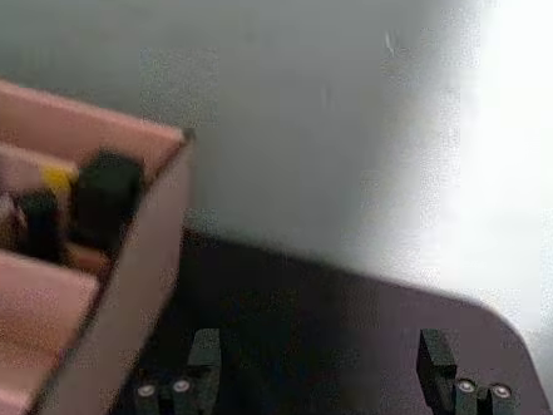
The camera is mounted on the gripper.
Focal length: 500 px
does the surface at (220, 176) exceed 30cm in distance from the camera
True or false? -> True
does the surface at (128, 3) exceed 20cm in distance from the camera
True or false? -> True
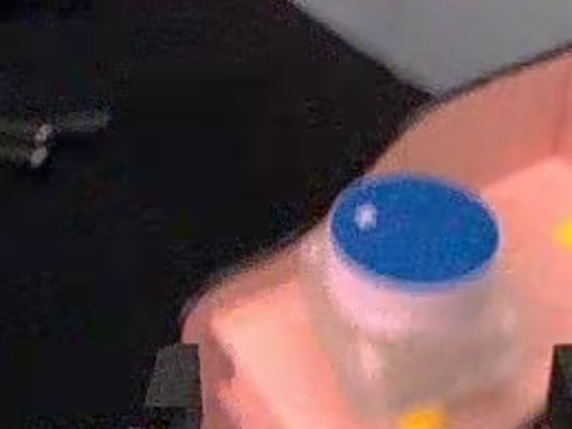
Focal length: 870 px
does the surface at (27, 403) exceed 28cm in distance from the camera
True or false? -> True
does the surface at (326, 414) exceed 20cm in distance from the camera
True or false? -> True
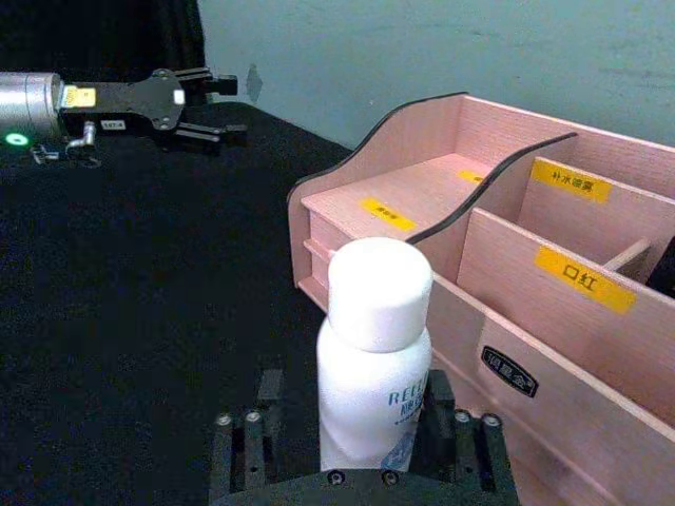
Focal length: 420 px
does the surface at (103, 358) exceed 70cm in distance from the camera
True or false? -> False
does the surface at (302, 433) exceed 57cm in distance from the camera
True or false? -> False
